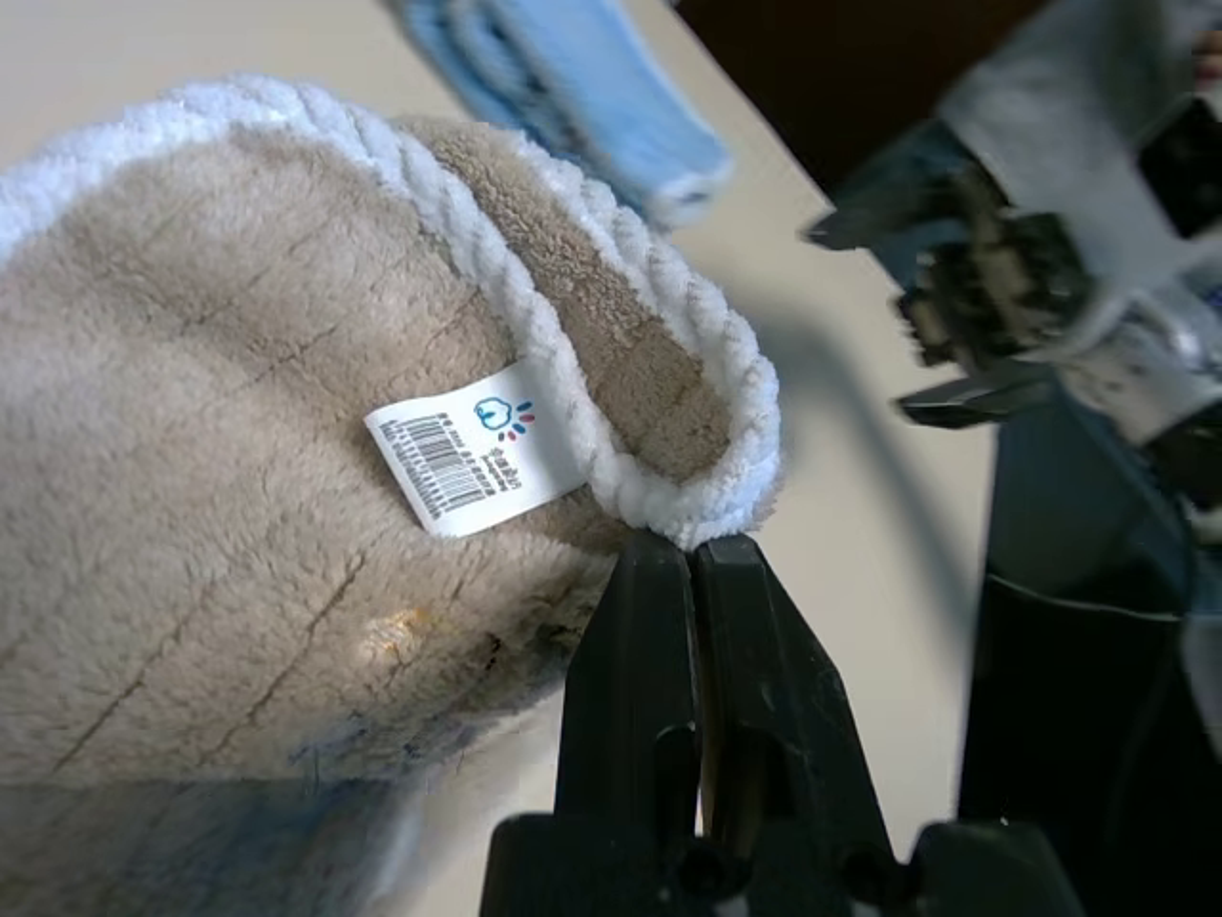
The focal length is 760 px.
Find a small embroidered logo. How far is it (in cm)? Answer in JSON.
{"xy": [499, 415], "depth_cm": 17.5}
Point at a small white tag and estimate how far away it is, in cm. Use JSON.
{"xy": [478, 457], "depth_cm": 17.3}
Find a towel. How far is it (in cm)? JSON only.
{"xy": [562, 71], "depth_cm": 34.4}
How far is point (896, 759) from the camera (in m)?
0.325
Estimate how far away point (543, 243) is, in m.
0.179
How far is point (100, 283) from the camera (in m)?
0.168
